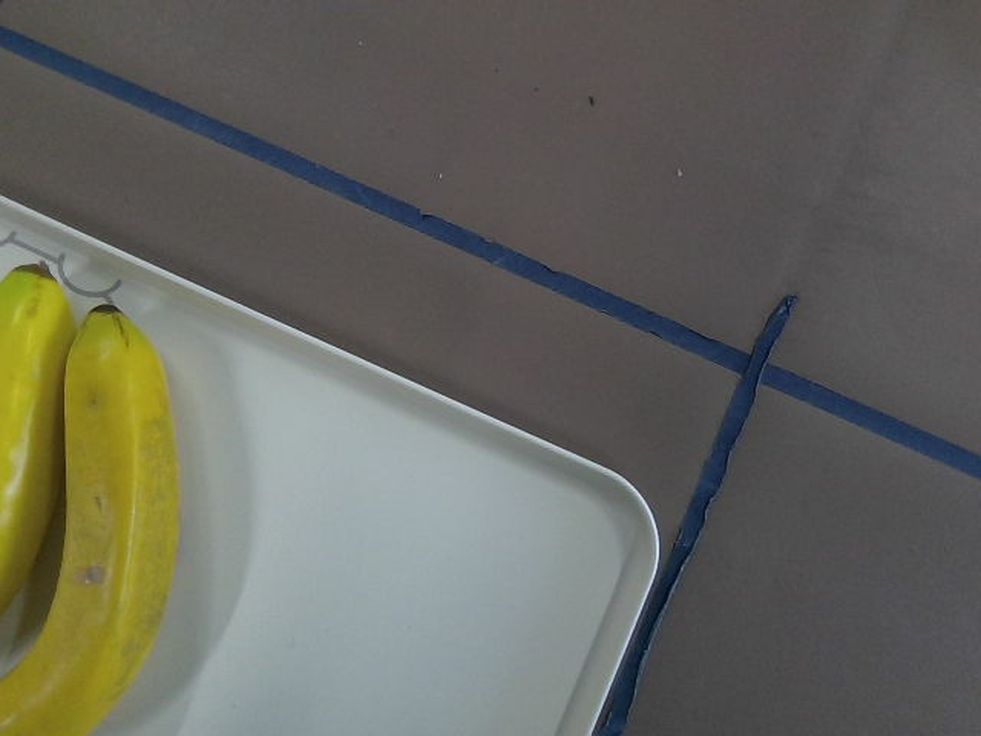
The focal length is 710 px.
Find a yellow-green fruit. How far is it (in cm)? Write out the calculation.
Location: (36, 313)
Endpoints: (37, 266), (37, 552)
Apparent size = 552 − 266 = 286 px
Physical size ≈ 11.9 cm
Distance = focal length × physical size / apparent size = 710 × 11.9 / 286 = 29.5 cm
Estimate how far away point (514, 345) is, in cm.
32.0
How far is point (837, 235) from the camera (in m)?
0.330
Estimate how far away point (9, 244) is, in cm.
32.3
